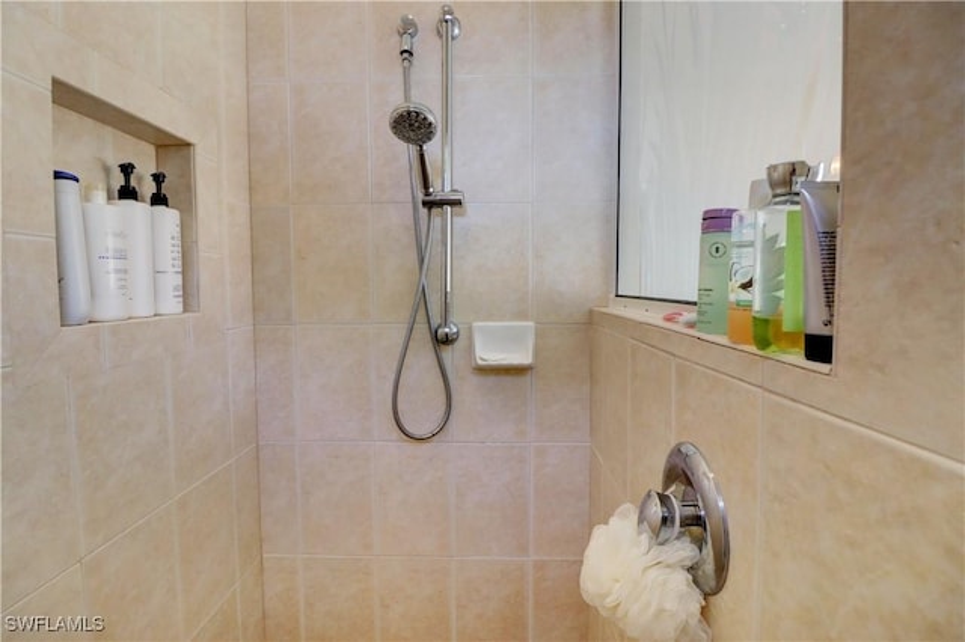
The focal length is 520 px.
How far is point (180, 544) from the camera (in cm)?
103.8
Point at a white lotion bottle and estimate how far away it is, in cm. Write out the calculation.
Location: (71, 250)
Edge pixels: (65, 172), (76, 324)
Size in the image = sqrt((76 - 65)^2 + (324 - 172)^2) = 152 px
Real size: about 23.9 cm
Distance = focal length * real size / size in the image = 520 * 23.9 / 152 = 81.8 cm
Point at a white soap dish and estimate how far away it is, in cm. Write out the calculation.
Location: (502, 344)
Edge pixels: (472, 347), (534, 342)
Size in the image = sqrt((534 - 472)^2 + (347 - 342)^2) = 62 px
Real size: about 15.1 cm
Distance = focal length * real size / size in the image = 520 * 15.1 / 62 = 126.6 cm
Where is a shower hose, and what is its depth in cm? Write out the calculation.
Location: (413, 314)
Edge pixels: (407, 70), (419, 440)
Size in the image = sqrt((419 - 407)^2 + (440 - 70)^2) = 370 px
Real size: about 89.8 cm
Distance = focal length * real size / size in the image = 520 * 89.8 / 370 = 126.2 cm
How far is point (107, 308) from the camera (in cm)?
88.1
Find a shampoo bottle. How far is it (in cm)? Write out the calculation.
Location: (780, 264)
Edge pixels: (777, 351), (784, 163)
Size in the image = sqrt((784 - 777)^2 + (351 - 163)^2) = 188 px
Real size: about 20.4 cm
Distance = focal length * real size / size in the image = 520 * 20.4 / 188 = 56.4 cm
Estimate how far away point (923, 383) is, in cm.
40.9
